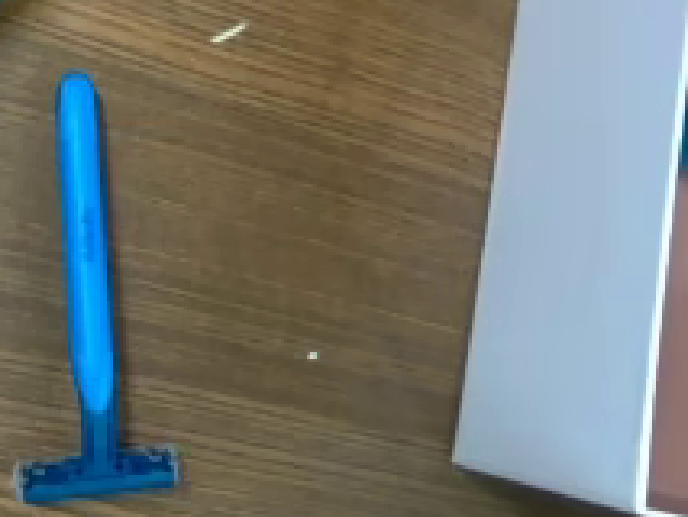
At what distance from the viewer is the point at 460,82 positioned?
333 millimetres

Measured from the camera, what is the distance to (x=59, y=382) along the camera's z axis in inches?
11.21

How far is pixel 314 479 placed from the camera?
1.008ft

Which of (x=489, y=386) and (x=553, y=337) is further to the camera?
(x=489, y=386)

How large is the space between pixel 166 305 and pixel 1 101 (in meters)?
0.073

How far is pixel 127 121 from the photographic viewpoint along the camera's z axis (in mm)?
296

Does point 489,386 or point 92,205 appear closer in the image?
point 92,205

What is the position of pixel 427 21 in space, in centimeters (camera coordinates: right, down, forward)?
(2.6, -7.6, 33.1)

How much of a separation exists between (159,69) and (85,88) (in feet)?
0.087

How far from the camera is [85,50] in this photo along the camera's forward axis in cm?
29.3

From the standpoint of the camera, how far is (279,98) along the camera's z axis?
0.312 m

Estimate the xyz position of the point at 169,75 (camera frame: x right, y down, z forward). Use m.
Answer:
(-0.051, -0.053, 0.301)

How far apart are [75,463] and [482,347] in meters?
0.122

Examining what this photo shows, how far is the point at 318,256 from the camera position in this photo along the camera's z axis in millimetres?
312

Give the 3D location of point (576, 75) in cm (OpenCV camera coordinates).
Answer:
(6.5, -5.1, 29.4)

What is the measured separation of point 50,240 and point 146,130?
42 millimetres

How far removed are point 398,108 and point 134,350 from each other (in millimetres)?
109

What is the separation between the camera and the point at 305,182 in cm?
31.2

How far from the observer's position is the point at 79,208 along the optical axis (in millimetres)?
277

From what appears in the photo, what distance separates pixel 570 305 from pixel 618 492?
52 mm
